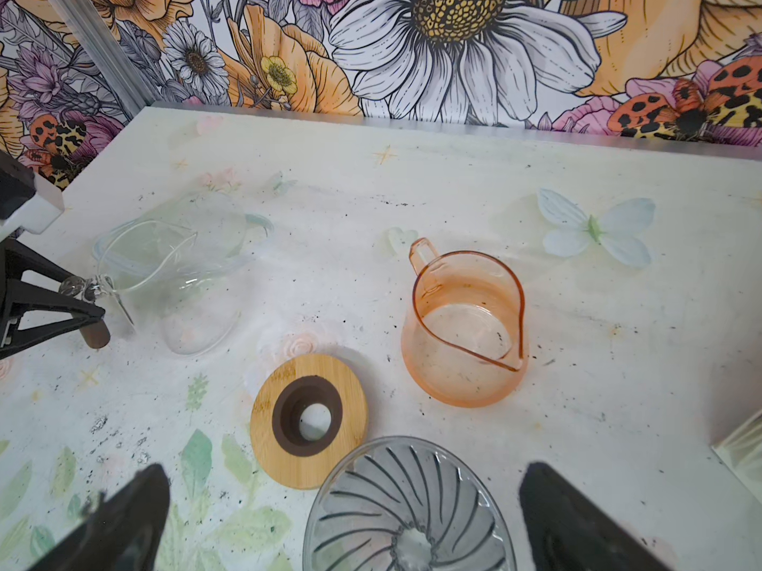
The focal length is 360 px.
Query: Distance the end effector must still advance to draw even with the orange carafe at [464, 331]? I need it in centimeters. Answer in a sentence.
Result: Only counting the approach direction, the orange carafe at [464, 331] is forward of the fingertip plane by 20.9 cm.
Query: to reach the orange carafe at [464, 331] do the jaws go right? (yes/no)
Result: yes
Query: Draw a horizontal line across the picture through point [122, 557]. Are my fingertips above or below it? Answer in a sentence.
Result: In the picture, the fingertips are above point [122, 557].
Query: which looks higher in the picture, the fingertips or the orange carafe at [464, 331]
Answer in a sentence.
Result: In the picture, the orange carafe at [464, 331] appears higher than the fingertips.
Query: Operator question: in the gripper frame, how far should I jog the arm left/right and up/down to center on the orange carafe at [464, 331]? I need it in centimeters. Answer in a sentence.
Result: The sideways and vertical offset from the gripper's axis to the orange carafe at [464, 331] is 11.1 cm to the right and 10.1 cm down.
